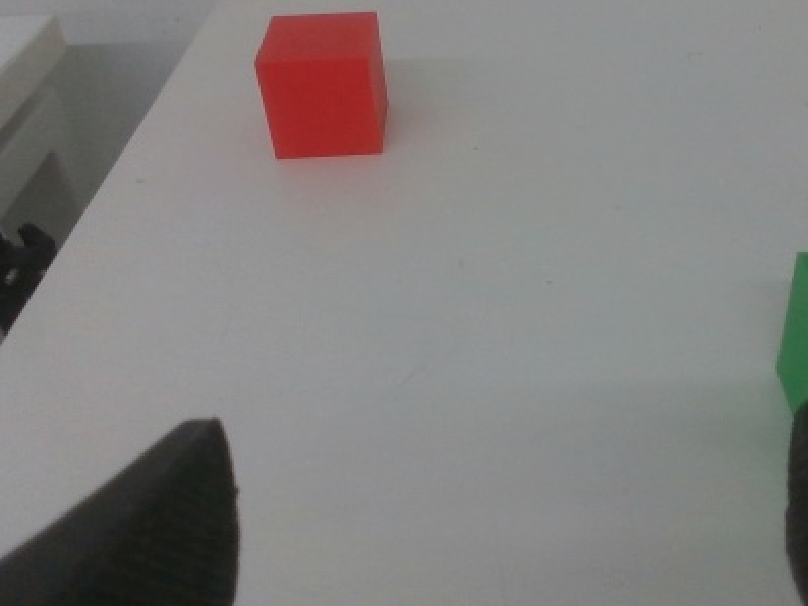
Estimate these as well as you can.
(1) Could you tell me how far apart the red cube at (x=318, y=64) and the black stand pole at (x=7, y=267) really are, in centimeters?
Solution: 18.4 cm
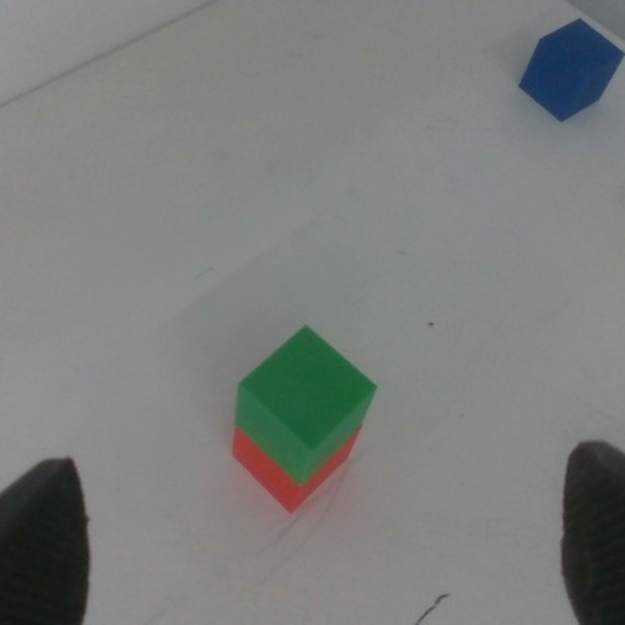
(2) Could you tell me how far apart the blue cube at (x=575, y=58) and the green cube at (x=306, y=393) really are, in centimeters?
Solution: 41.8 cm
